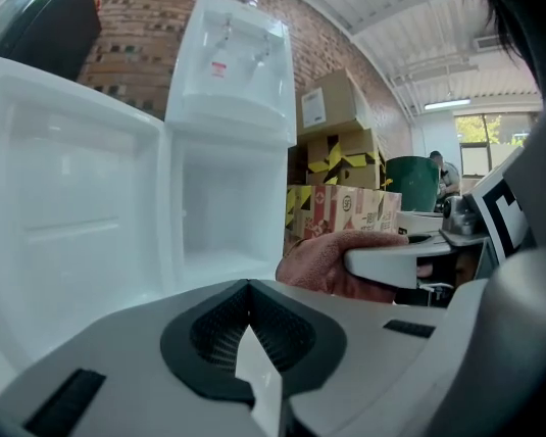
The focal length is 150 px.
**Question:** Please report the distance between the lens and the cloth at pixel (336, 264). Report lengths in millimeters. No need to be exact.
**Answer:** 152 mm

**Question:** Please report the distance between the lens and the point at (285, 244). Report lengths in millimeters. No need to be exact.
**Answer:** 665 mm

**Question:** Please report the distance between the lens and the point at (367, 167). Report lengths in millimeters. No need to be exact.
**Answer:** 541 mm

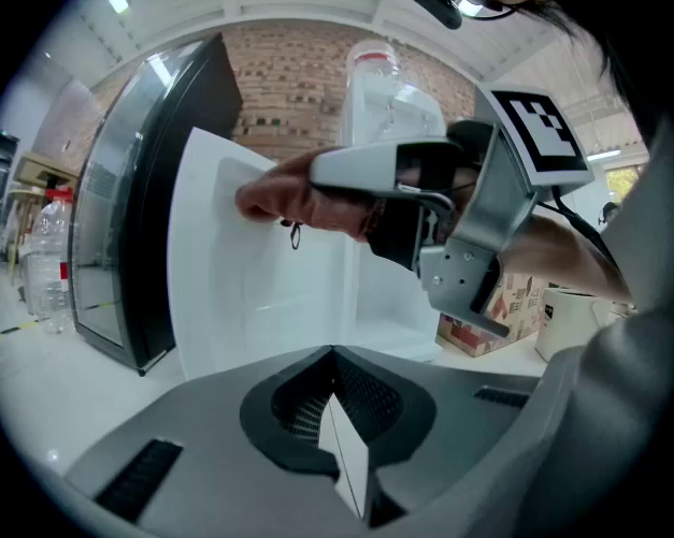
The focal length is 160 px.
**Question:** Please report the distance between the lens and the point at (289, 234). Report lengths in millimeters. No need to be exact.
**Answer:** 242 mm

**Question:** Please report the distance between the lens and the cloth at pixel (278, 201). Report lengths in millimeters. No need to be exact.
**Answer:** 129 mm

**Question:** Please report the distance between the lens and the point at (203, 344). Report lengths in millimeters. No need to be exact.
**Answer:** 126 mm

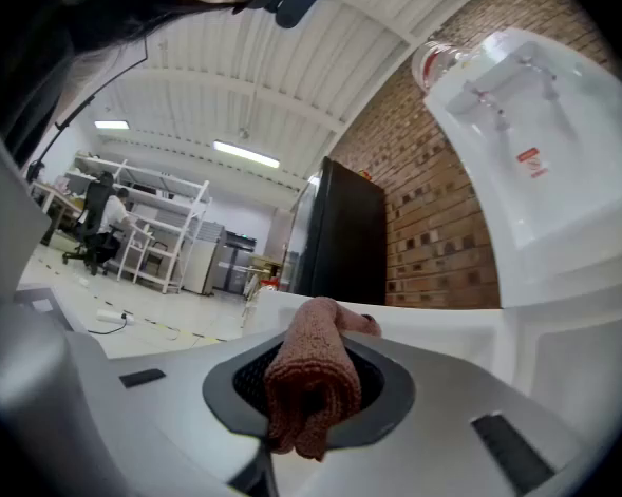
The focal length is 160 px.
**Question:** Please report the distance between the lens and the folded cloth at pixel (309, 380). Report lengths in millimeters. No need to be exact.
**Answer:** 50 mm

**Question:** Please report the distance between the lens and the point at (199, 161). Report lengths in millimeters. No need to be exact.
**Answer:** 3177 mm

**Question:** Please report the distance between the lens and the point at (223, 314). Report lengths in millimeters. No need to be exact.
**Answer:** 1807 mm

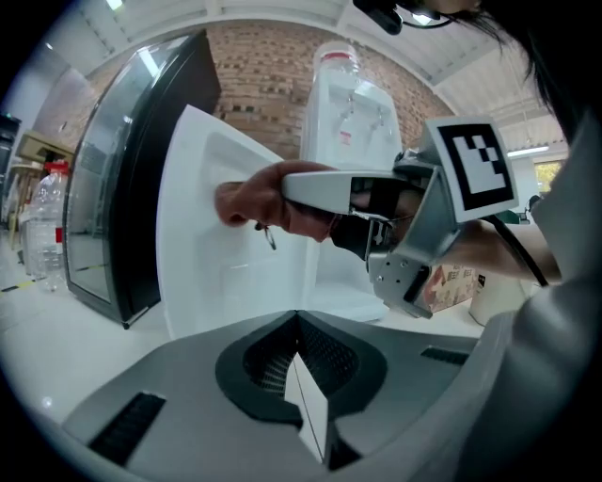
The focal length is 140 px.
**Question:** Please report the distance between the lens and the cloth at pixel (248, 202). Report lengths in millimeters. No need to be exact.
**Answer:** 137 mm

**Question:** Please report the distance between the lens and the point at (235, 258). Report lengths in millimeters. No need to be exact.
**Answer:** 206 mm

**Question:** Please report the distance between the lens and the point at (320, 297). Report lengths in millimeters. No need to be exact.
**Answer:** 417 mm

